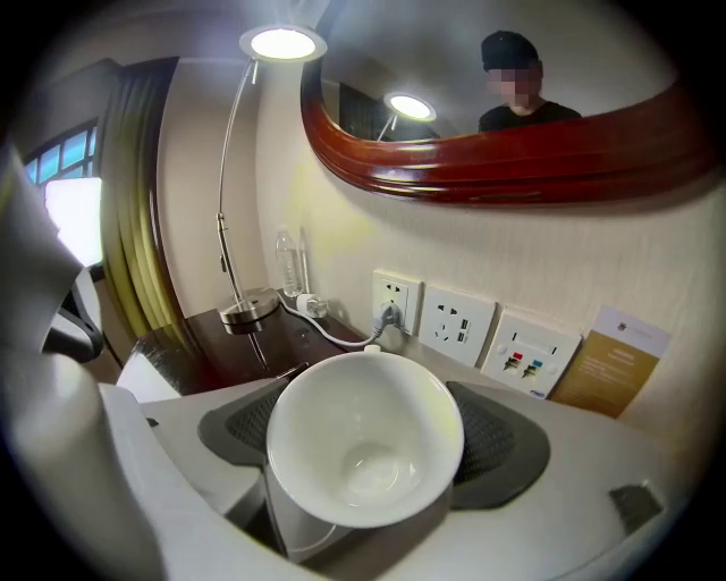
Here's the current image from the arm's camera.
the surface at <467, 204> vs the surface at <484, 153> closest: the surface at <484, 153>
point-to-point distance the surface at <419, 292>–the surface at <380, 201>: 6in
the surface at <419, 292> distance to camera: 9in
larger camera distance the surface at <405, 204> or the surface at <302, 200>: the surface at <302, 200>
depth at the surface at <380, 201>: 9in
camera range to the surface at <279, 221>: 24in
